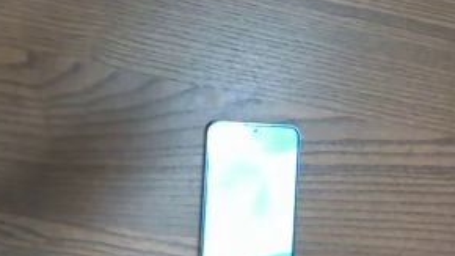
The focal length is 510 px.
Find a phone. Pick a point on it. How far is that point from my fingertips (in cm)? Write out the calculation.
Where the fingertips would meet: at (202, 252), depth ≈ 9.5 cm
Phone: at (253, 149), depth ≈ 40.4 cm
Forward = object depth - fingertip depth = 40.4 - 9.5 = 30.9 cm
Right of the fingertips ≈ 3.7 cm
Down from the fingertips ≈ 2.8 cm
Total distance = √(forward² + right² + down²) = √(30.9² + 3.7² + 2.8²) = 31.2 cm
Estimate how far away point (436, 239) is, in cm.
43.4
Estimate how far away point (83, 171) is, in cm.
39.0
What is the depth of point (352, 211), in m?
0.423
